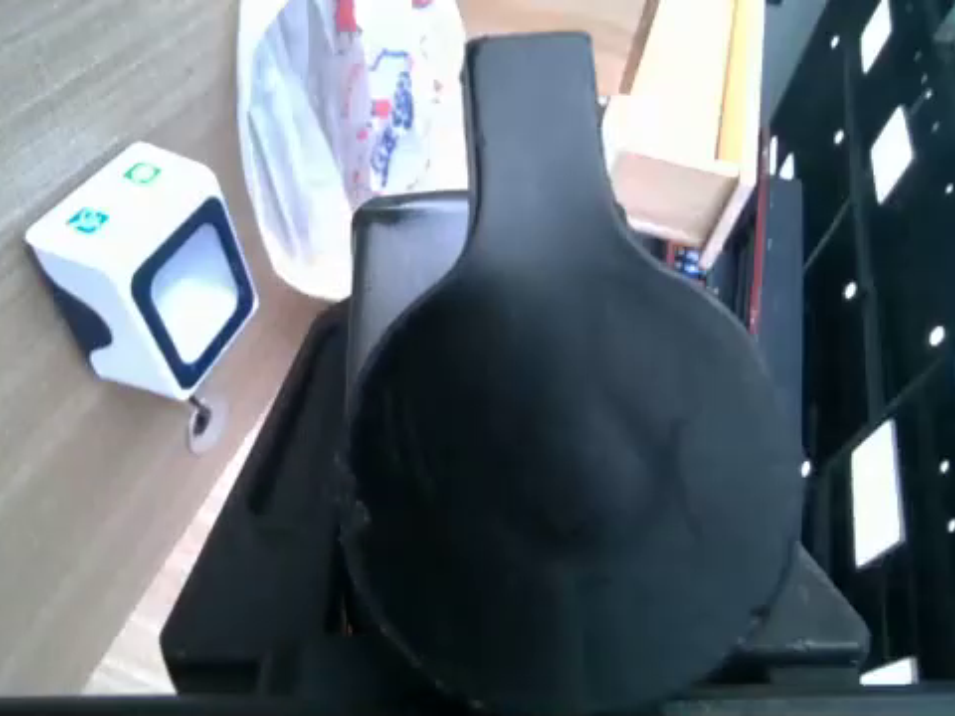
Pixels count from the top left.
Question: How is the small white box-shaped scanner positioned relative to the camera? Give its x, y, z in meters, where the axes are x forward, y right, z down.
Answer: (0.323, -0.132, -0.055)

